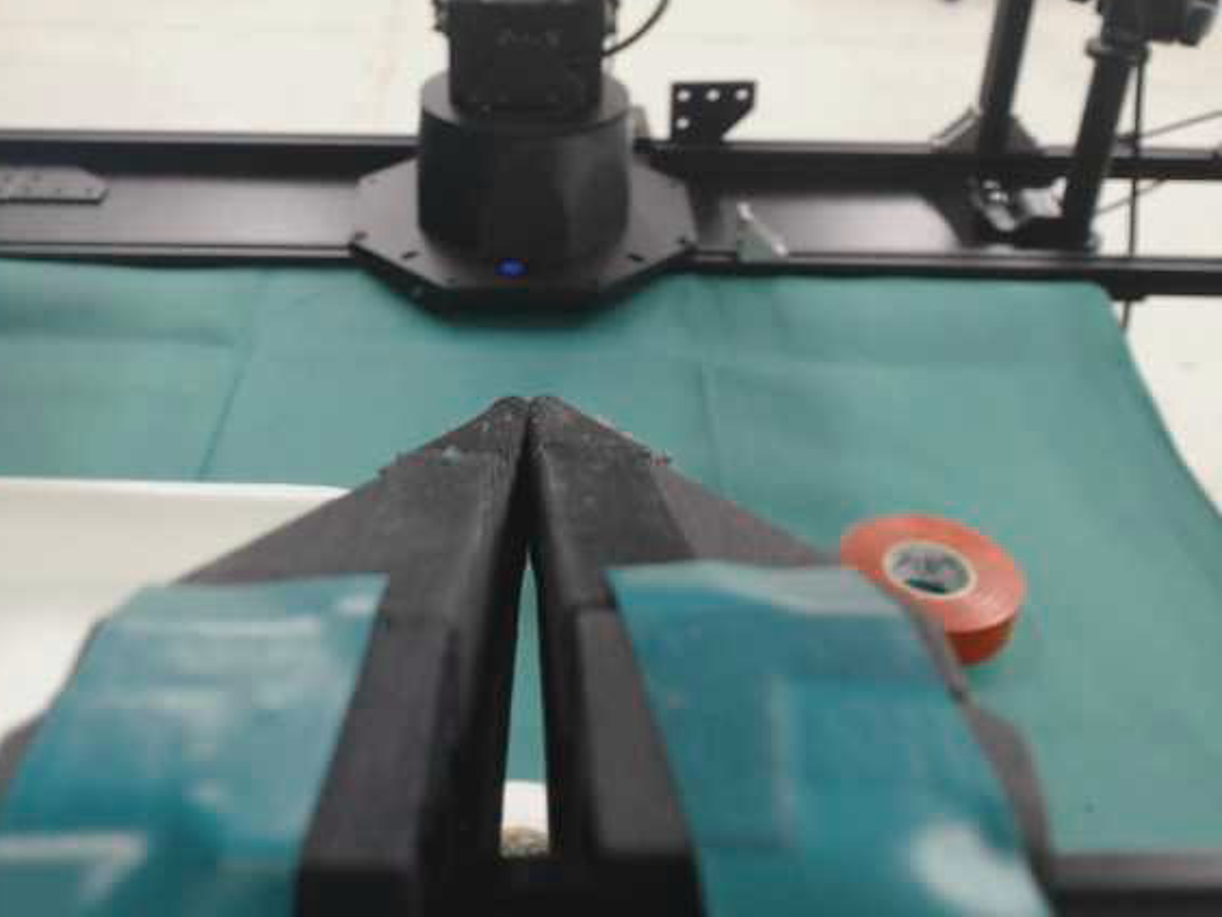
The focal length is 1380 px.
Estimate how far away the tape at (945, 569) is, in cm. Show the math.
Actual size: about 7.4 cm
Opposite edges: (879, 518), (1012, 630)
Size in the image = sqrt((1012 - 879)^2 + (630 - 518)^2) = 174 px
Depth = focal length * actual size / size in the image = 1380 * 7.4 / 174 = 58.7 cm
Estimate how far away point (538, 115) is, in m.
0.766
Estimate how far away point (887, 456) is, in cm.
66.4
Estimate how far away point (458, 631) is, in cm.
10.1
